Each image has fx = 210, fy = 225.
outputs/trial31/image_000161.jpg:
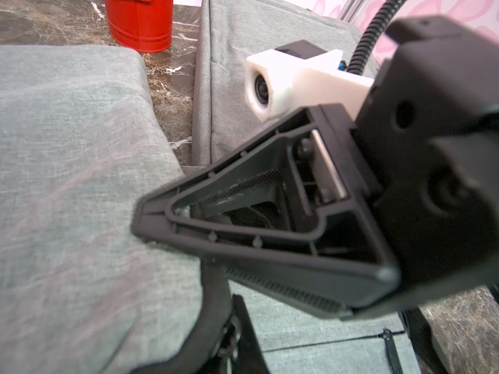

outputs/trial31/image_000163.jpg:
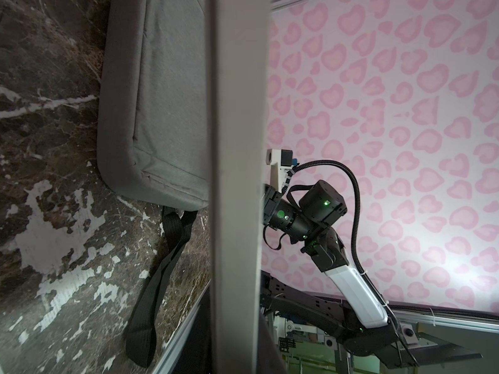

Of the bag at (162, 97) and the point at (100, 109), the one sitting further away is the bag at (162, 97).
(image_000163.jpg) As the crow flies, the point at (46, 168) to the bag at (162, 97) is 168 mm.
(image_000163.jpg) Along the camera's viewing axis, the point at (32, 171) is 186 mm out.
